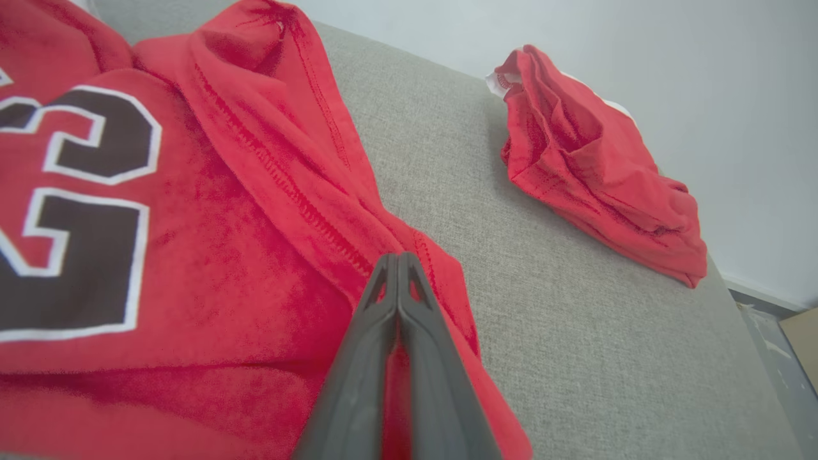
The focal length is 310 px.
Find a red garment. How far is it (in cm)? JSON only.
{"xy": [578, 158], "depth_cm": 16.6}
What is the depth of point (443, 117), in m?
0.241
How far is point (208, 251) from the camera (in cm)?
11.9
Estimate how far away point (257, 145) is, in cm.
13.4
